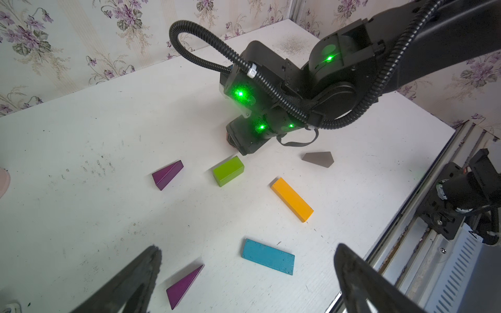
Q1. Does the purple triangular wedge located at column 164, row 175 lie left or right of the jaws?
A: right B: left
A1. B

Q2. How far must I push the gripper forward so the fingertips line up with the purple triangular wedge located at column 164, row 175?
A: 226 mm B: 62 mm C: 32 mm D: 118 mm
A2. A

Q3. For alignment with the green block located at column 230, row 168, would you move the gripper left or right?
A: right B: left
A3. B

Q4. How far in front of the end effector tip, along its axis, is the green block located at column 230, row 168?
A: 250 mm B: 102 mm C: 160 mm D: 65 mm
A4. A

